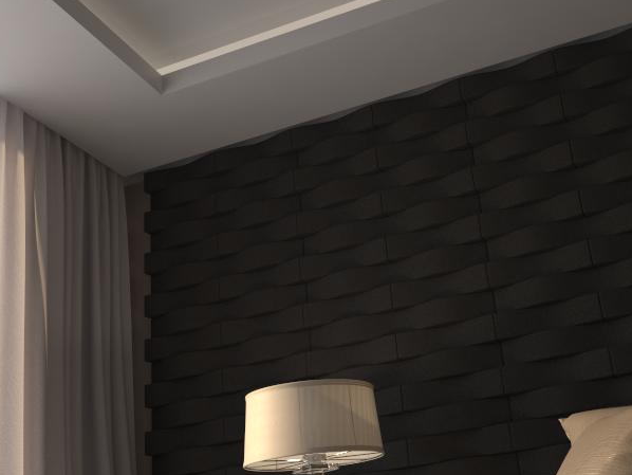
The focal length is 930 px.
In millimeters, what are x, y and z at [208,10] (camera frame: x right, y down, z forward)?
(-404, -862, 3534)

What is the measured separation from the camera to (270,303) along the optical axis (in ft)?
12.9

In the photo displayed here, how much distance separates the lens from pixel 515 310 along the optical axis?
11.2 feet

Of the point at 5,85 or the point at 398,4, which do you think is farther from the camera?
the point at 5,85

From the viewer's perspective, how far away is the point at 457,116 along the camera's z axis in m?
3.76

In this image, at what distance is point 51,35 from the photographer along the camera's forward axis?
3.31m

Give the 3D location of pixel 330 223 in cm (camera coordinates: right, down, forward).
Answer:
(6, -6, 392)

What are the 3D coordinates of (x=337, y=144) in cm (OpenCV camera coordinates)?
(9, -40, 396)

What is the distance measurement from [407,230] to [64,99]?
1.45 metres

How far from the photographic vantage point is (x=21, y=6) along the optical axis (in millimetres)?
3139

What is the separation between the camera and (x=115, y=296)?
13.9ft

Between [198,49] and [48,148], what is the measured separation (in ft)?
2.51

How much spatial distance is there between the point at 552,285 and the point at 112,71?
1.83 metres

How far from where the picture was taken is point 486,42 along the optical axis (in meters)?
3.53

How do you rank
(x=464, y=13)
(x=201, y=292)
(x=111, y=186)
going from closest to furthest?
(x=464, y=13)
(x=201, y=292)
(x=111, y=186)

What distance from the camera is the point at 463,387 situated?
3.45 m

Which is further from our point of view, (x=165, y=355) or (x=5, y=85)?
(x=165, y=355)

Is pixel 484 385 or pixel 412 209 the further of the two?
pixel 412 209

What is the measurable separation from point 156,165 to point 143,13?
102 centimetres

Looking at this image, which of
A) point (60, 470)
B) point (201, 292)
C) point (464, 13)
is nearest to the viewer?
point (464, 13)

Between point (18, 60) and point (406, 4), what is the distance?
1.43m

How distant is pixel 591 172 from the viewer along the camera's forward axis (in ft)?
11.2

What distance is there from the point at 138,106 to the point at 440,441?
179 centimetres
